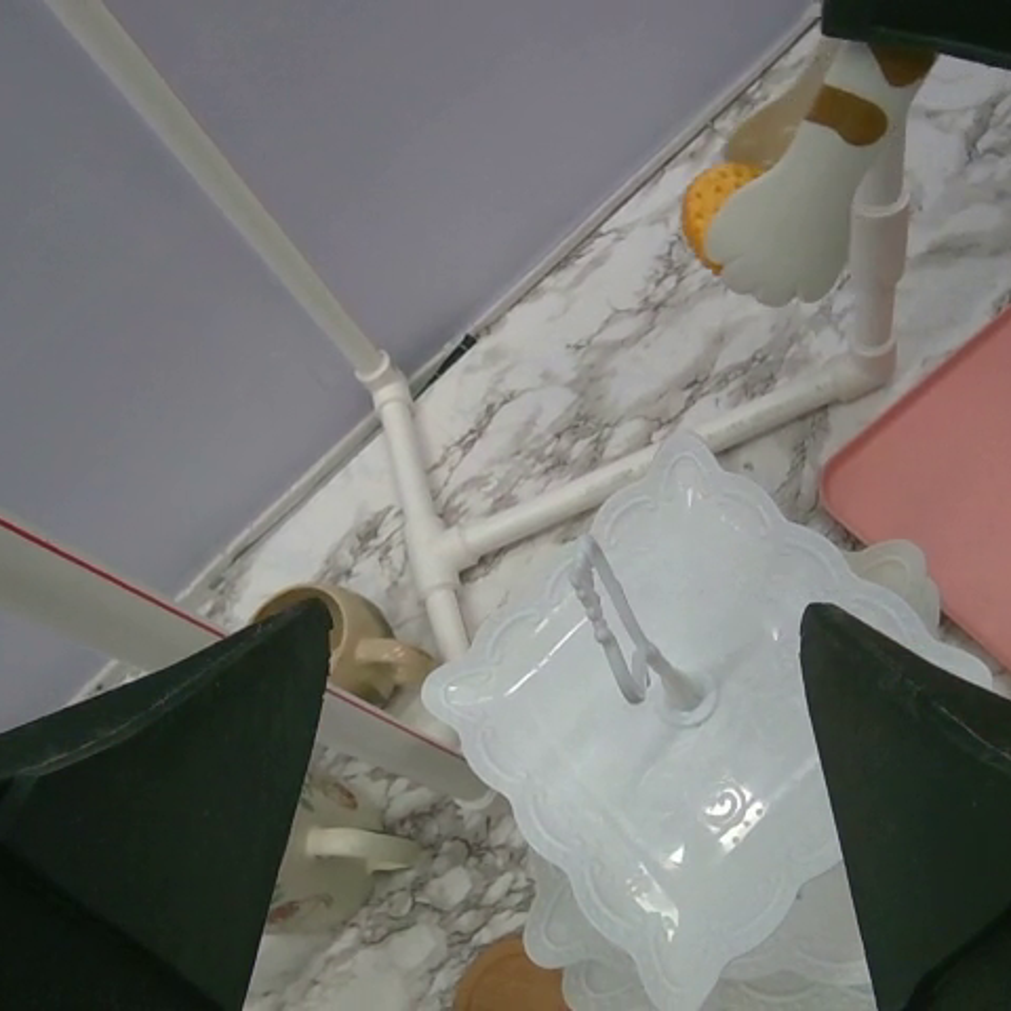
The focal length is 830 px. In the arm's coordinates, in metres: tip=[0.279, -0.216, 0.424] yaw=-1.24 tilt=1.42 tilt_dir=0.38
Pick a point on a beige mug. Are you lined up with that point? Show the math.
Beige mug: at (375, 664)
Where the gripper would land if it went straight down: (704, 797)
Offset right in the picture ≈ -0.243 m
Offset up in the picture ≈ 0.135 m
Picture right, in the arm's axes = (cos(yaw), sin(yaw)) = (cos(-1.24), sin(-1.24)) = (0.325, -0.946)
Picture up, in the arm's axes = (-sin(yaw), cos(yaw)) = (0.946, 0.325)
Move = offset right × picture right + offset up × picture up = -0.243 × (0.325, -0.946) + 0.135 × (0.946, 0.325) = (0.049, 0.274) m
Goal = tip + move = (0.279, -0.216) + (0.049, 0.274) = (0.328, 0.058) m
Distance to move = √(0.049² + 0.274²) = 0.278 m
Lined up (within 0.02 m)? 0.278 ≥ 0.02, so no
